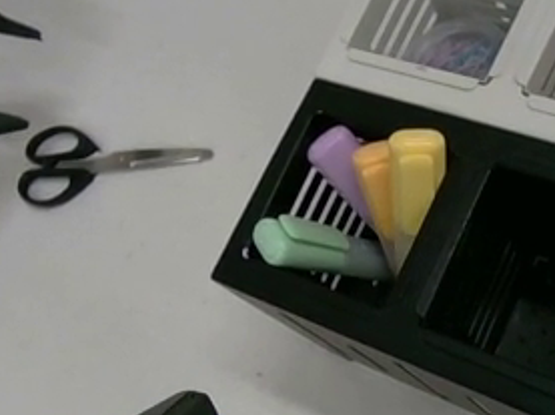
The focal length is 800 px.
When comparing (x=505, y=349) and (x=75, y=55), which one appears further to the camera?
(x=75, y=55)

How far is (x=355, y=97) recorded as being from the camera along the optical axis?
370 millimetres

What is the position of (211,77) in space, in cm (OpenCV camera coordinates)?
(-4.5, -9.1, 59.8)

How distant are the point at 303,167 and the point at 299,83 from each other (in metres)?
0.192

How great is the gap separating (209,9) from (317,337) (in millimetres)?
317

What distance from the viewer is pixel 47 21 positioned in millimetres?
705

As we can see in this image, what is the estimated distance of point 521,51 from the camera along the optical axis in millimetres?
339

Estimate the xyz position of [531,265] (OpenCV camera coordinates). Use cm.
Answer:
(13.4, 3.0, 40.6)

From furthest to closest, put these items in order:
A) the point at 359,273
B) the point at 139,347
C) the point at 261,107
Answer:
the point at 261,107 > the point at 139,347 > the point at 359,273

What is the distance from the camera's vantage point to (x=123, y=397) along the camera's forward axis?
52.1 cm

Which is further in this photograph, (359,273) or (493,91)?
(359,273)

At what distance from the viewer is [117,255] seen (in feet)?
1.873

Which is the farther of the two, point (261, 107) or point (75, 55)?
point (75, 55)

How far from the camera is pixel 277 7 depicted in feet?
1.963

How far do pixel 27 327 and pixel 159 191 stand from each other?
0.131 m

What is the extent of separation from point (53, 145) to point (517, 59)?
0.403 meters

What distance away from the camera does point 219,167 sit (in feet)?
1.843

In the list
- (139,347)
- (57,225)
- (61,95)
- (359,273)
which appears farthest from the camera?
(61,95)

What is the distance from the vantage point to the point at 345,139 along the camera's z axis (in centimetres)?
36.7

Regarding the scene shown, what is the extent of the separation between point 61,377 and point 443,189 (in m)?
0.329

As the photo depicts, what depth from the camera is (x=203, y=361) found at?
1.654 feet

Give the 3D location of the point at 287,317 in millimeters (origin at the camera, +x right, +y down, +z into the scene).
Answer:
(5, 50, 361)

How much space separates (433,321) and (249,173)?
0.828 feet
